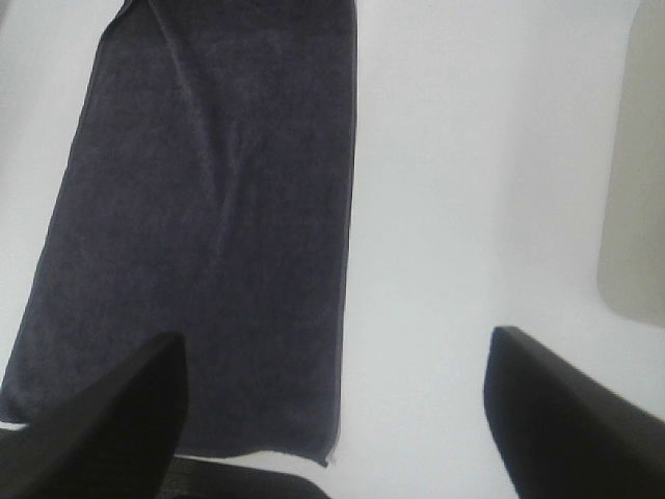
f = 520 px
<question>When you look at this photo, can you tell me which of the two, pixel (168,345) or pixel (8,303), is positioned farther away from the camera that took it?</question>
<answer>Pixel (8,303).</answer>
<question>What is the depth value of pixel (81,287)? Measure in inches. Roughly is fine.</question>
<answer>21 inches.</answer>
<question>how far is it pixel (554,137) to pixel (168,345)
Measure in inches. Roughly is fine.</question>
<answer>19 inches.</answer>
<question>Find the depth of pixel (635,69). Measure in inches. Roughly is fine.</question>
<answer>20 inches.</answer>
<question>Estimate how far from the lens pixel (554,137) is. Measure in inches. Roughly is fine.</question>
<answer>20 inches.</answer>
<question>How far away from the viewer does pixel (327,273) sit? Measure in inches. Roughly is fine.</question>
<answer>19 inches.</answer>
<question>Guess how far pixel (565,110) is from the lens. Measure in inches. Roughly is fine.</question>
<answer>20 inches.</answer>
